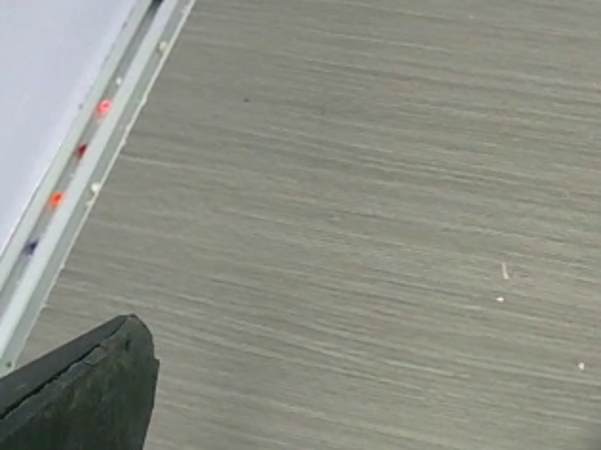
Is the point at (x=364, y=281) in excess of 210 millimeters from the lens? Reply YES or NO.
YES

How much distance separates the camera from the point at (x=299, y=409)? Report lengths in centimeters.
41.8 centimeters

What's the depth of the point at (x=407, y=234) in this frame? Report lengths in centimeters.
46.2 centimeters

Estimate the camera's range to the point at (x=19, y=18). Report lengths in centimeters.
52.0 centimeters

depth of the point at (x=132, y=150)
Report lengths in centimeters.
52.2 centimeters

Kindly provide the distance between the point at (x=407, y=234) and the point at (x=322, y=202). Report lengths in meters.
0.055 meters

